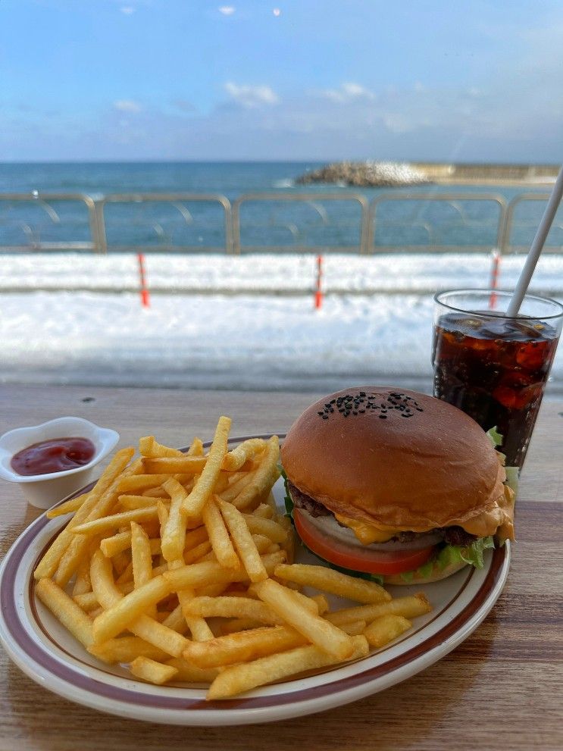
the cheeseburger at (395, 484), width
0.118m

wondering how long the pile of french fries at (204, 574) is
0.167m

Estimate depth: the beef patty at (399, 537).
0.324m

